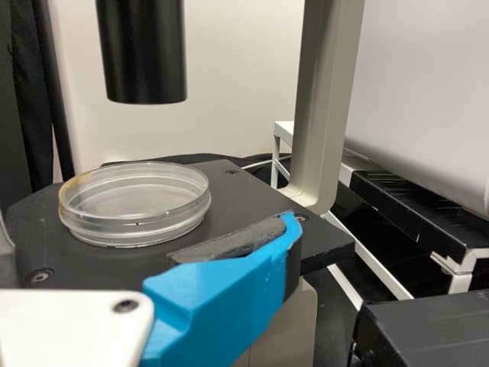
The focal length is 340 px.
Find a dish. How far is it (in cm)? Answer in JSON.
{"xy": [136, 202], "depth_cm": 24.6}
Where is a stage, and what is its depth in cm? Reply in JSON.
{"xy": [252, 192], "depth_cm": 28.4}
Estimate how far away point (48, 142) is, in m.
0.981
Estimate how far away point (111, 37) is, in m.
0.176
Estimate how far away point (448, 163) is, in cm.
30.2
